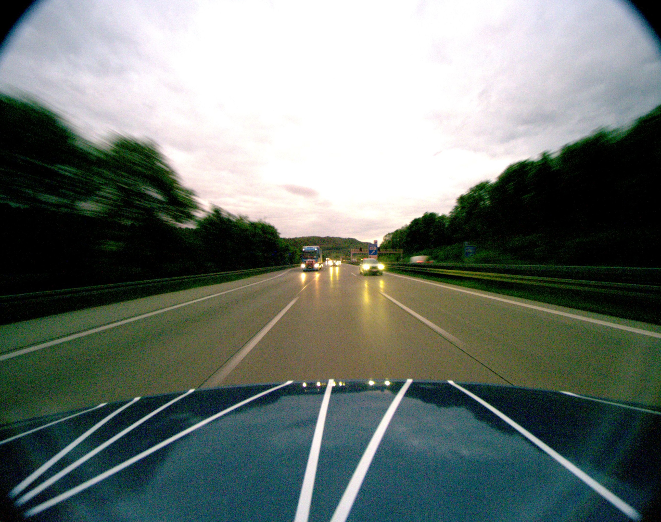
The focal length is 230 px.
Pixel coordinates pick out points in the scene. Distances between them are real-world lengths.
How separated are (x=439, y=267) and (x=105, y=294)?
18.7 metres

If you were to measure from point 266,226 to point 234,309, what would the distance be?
42.1 metres

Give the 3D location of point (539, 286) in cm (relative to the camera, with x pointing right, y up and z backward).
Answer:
(743, -81, -831)

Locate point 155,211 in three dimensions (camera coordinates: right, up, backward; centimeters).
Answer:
(-1565, 458, -2056)

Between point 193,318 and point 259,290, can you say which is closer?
point 193,318

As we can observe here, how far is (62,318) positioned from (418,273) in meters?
21.4

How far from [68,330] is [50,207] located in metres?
12.1

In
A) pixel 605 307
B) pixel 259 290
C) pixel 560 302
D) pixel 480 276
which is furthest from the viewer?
pixel 259 290

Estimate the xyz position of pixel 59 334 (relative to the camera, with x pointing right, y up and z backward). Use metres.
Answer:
(-6.62, -1.74, -5.65)

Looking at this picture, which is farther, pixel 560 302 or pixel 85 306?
pixel 85 306

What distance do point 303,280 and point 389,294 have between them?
10506mm

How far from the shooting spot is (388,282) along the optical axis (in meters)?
15.9

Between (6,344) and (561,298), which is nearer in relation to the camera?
(6,344)

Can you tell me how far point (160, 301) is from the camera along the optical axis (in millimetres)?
10472

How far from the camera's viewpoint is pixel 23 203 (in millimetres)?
10759

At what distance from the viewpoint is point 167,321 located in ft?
22.3

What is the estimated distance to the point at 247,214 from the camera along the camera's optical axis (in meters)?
39.0

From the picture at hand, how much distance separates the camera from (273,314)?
7435 mm

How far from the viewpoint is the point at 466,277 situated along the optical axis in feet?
42.2

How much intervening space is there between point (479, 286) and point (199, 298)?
1346 cm

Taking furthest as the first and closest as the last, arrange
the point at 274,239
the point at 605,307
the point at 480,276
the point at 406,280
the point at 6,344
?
the point at 274,239 > the point at 406,280 > the point at 480,276 > the point at 605,307 > the point at 6,344

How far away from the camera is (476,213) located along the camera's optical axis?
66545mm

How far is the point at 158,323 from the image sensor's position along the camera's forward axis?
21.6 feet
